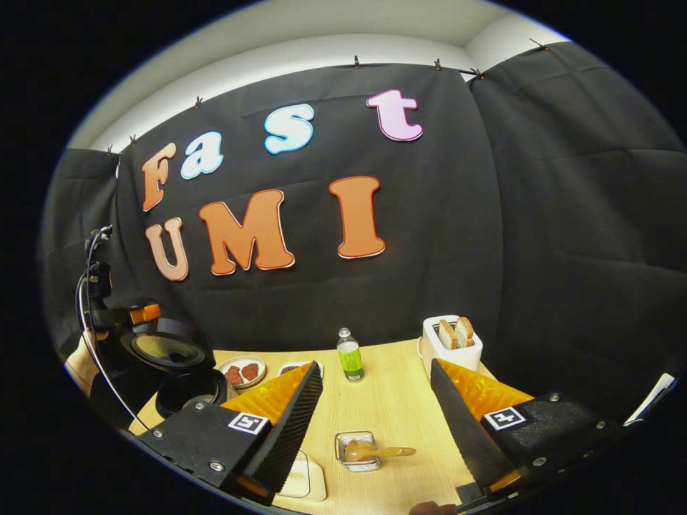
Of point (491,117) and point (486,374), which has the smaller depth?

Going with point (486,374).

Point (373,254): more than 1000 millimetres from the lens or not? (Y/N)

N

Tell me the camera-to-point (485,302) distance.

Depth: 805 millimetres.

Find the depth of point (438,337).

The depth is 514 millimetres.

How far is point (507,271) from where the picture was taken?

Around 724 millimetres.

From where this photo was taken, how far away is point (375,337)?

859 millimetres, roughly.

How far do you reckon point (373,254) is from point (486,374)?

Roughly 580 millimetres.

